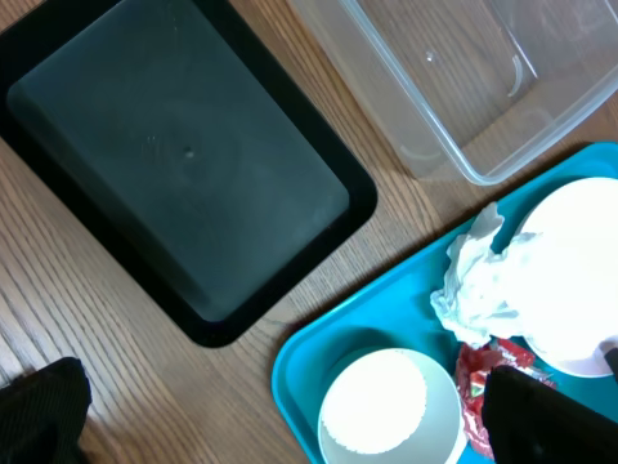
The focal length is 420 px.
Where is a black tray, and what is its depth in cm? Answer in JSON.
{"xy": [184, 182], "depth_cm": 34.4}
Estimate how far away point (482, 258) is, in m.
0.329
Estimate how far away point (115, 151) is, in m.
0.335
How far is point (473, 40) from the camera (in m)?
0.384
